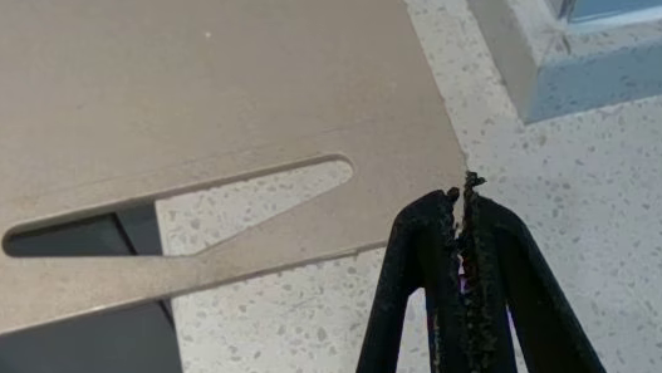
Prompt: The spot at pixel column 567, row 248 — depth? Answer in a sentence.
Response: The range from the camera to the spot at pixel column 567, row 248 is 34.1 centimeters.

Prompt: The spot at pixel column 65, row 30 — depth? Answer in a sentence.
Response: The range from the camera to the spot at pixel column 65, row 30 is 41.2 centimeters.

Prompt: The spot at pixel column 342, row 142 — depth? Answer in a sentence.
Response: The range from the camera to the spot at pixel column 342, row 142 is 37.1 centimeters.

Prompt: The spot at pixel column 103, row 284 — depth? Answer in a sentence.
Response: The range from the camera to the spot at pixel column 103, row 284 is 34.0 centimeters.

Prompt: The spot at pixel column 253, row 136 — depth? Answer in a sentence.
Response: The range from the camera to the spot at pixel column 253, row 136 is 37.6 centimeters.

Prompt: The spot at pixel column 632, row 220 — depth? Answer in a sentence.
Response: The range from the camera to the spot at pixel column 632, row 220 is 34.6 centimeters.

